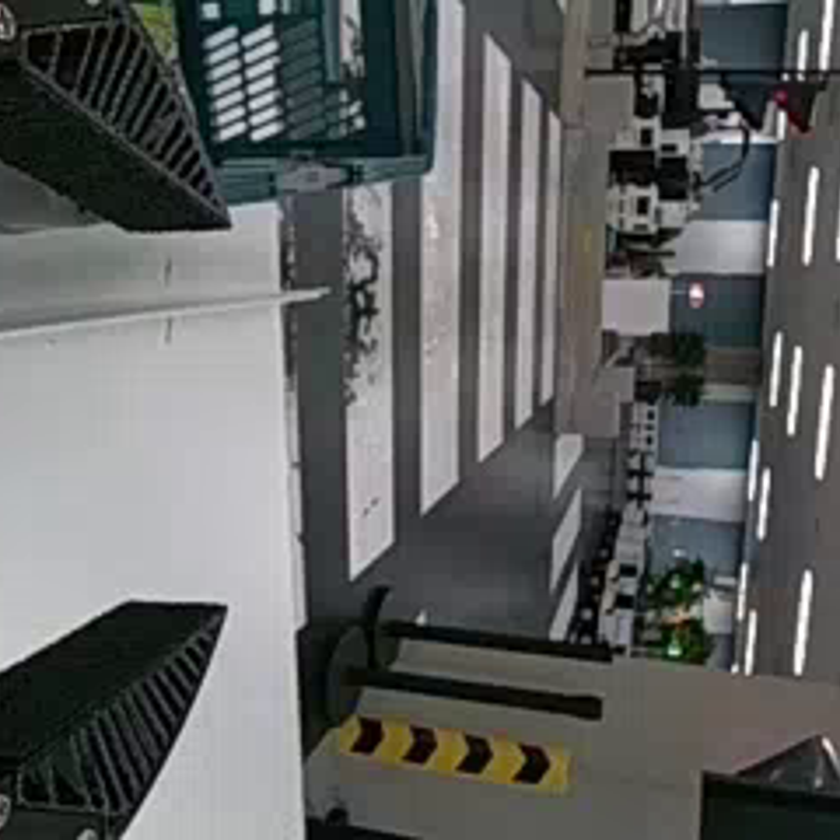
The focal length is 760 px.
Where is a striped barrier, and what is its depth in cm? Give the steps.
Pixel: (414, 747)
Endpoints: (340, 734), (567, 774)
Apparent size = sqrt((567 - 340)^2 + (774 - 734)^2) = 230 px
True size: about 77.9 cm
Depth = focal length * true size / apparent size = 760 * 77.9 / 230 = 257.4 cm
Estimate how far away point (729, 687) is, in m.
2.932
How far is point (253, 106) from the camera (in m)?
0.484
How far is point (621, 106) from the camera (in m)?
6.365
